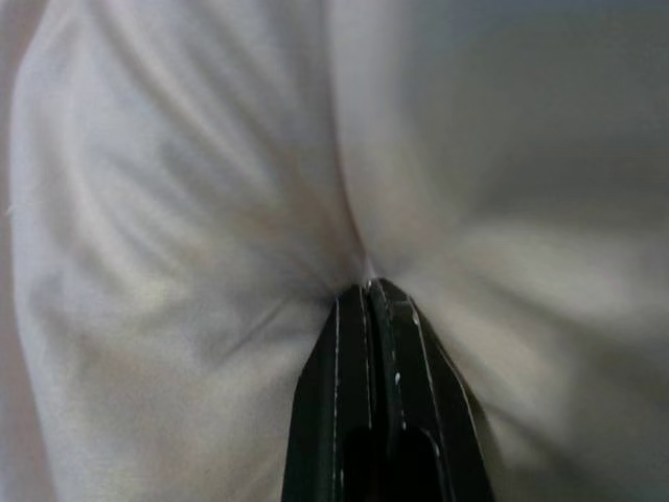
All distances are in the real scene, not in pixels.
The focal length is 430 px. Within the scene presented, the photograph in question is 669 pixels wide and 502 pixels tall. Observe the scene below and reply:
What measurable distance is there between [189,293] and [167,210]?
1.8 cm

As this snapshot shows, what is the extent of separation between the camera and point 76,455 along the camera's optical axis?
0.281 ft

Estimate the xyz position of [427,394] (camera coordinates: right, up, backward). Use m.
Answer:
(0.014, -0.023, -0.067)

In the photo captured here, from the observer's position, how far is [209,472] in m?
0.08

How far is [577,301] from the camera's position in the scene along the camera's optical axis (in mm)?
76

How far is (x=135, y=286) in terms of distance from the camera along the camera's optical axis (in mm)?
92

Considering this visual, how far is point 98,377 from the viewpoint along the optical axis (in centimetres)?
8.9

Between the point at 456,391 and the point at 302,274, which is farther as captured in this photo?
the point at 302,274

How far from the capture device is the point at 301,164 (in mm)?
91

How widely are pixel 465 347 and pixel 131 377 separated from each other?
0.07m

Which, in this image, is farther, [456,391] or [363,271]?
[363,271]

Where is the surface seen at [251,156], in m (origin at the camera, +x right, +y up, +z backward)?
(-0.018, 0.019, -0.089)

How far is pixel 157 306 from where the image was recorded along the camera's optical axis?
0.298 feet

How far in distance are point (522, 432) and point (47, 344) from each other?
9.9 centimetres

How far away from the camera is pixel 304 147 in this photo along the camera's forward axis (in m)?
0.09

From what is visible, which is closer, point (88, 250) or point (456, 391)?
point (456, 391)

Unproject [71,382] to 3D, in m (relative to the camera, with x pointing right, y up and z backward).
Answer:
(-0.056, -0.028, -0.090)

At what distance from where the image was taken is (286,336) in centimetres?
9.3

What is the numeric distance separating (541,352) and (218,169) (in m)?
0.07

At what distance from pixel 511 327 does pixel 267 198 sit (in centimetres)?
5.6
